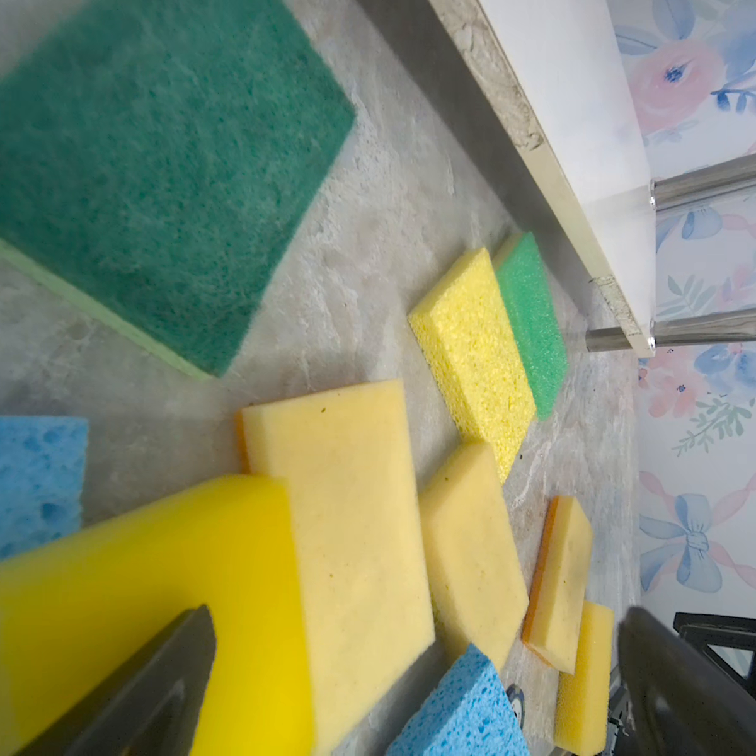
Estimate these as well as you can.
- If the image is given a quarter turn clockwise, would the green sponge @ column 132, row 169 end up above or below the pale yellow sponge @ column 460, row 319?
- Above
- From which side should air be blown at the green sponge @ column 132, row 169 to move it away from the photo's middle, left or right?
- Right
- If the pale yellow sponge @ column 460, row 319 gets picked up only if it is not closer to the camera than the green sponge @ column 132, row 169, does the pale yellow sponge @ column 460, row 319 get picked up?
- Yes
